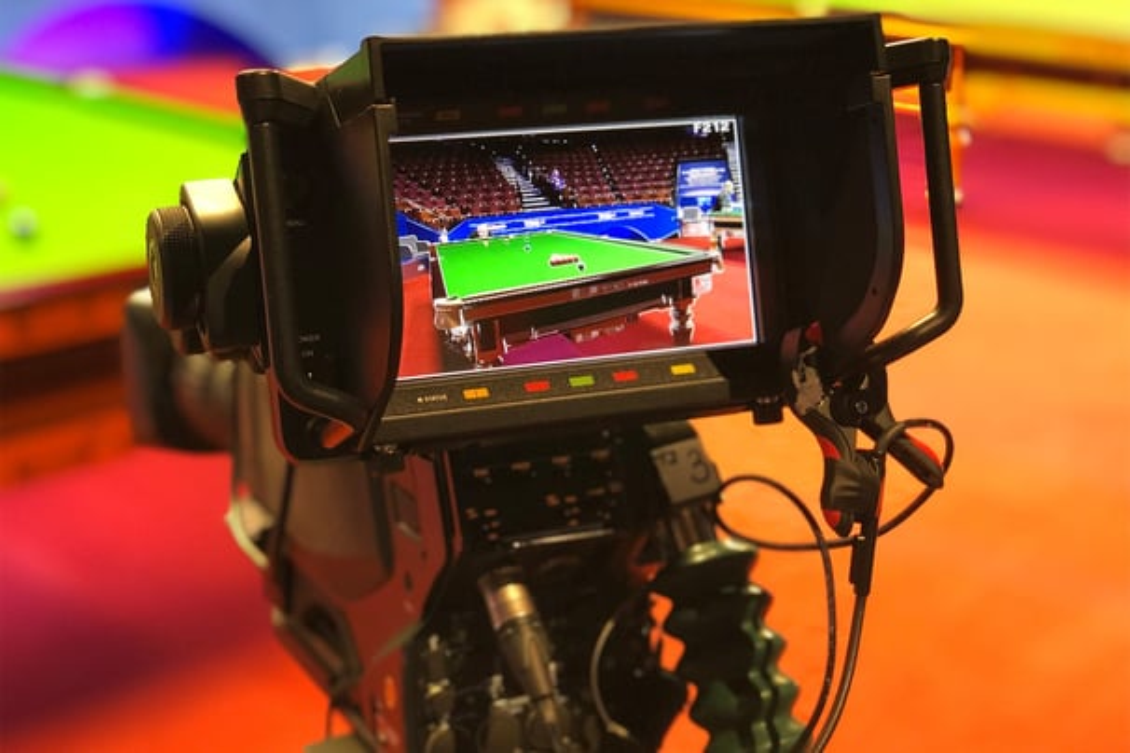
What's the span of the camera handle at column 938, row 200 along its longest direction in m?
It's about 0.136 m long.
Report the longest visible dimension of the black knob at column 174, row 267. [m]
It measures roughly 0.054 m.
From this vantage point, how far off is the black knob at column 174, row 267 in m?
Its depth is about 0.858 m.
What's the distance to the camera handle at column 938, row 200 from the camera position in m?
Roughly 0.848 m.
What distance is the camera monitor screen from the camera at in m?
I'd say 0.887 m.
